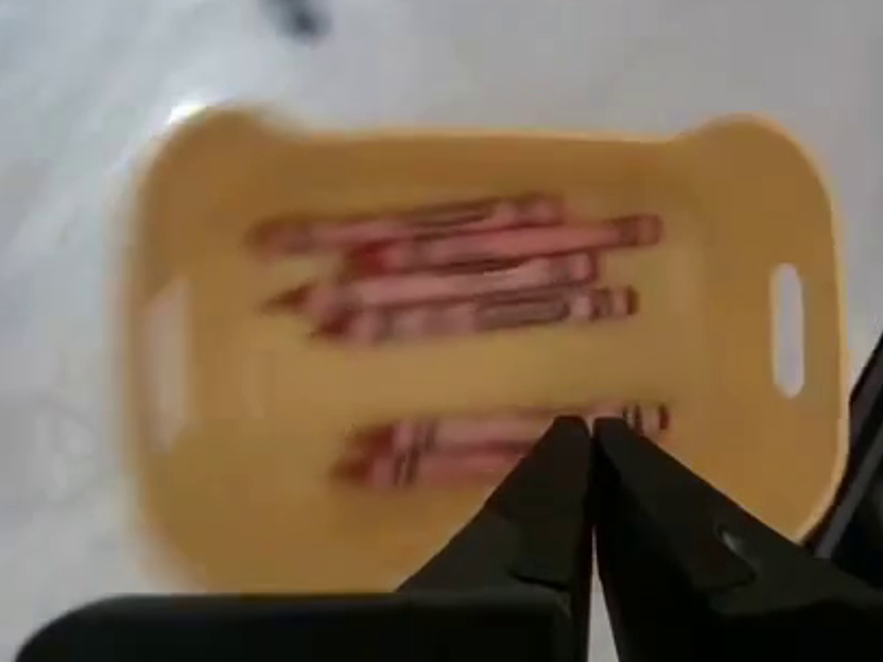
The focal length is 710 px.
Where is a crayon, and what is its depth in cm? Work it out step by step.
Pixel: (628, 233)
Edges: (347, 261), (660, 227)
Size in the image = √((660 - 347)² + (261 - 227)²) = 315 px
True size ≈ 8.6 cm
Distance = focal length · true size / size in the image = 710 · 8.6 / 315 = 19.4 cm
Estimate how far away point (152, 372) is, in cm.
16.9
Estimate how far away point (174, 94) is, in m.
0.182
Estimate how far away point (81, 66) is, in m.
0.176
